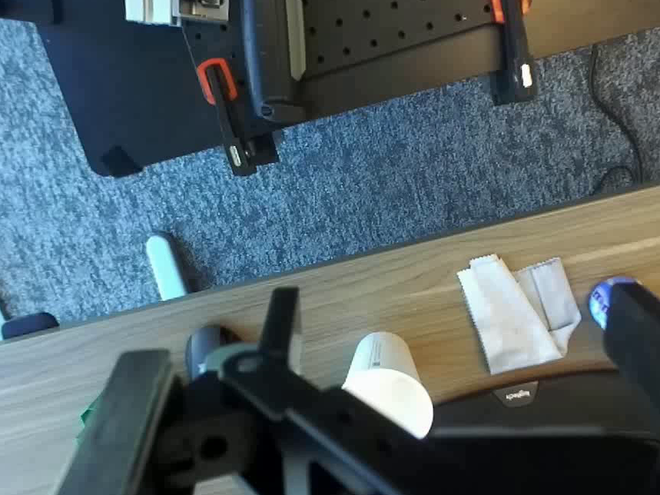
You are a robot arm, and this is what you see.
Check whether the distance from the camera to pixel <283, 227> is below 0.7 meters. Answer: no
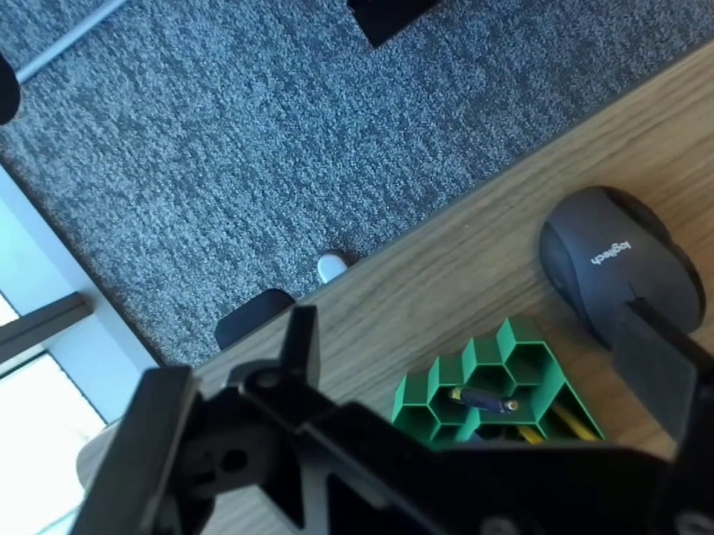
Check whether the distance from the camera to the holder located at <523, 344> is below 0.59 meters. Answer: yes
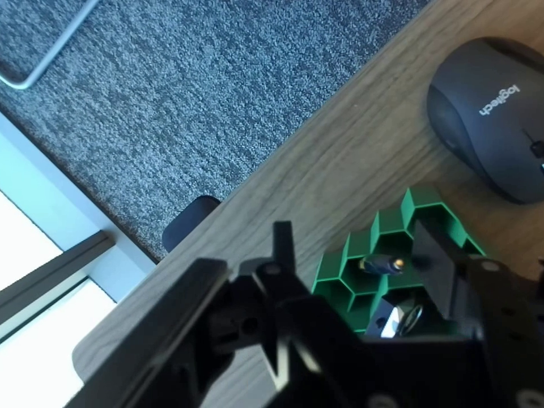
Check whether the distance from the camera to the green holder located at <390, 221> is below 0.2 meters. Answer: no
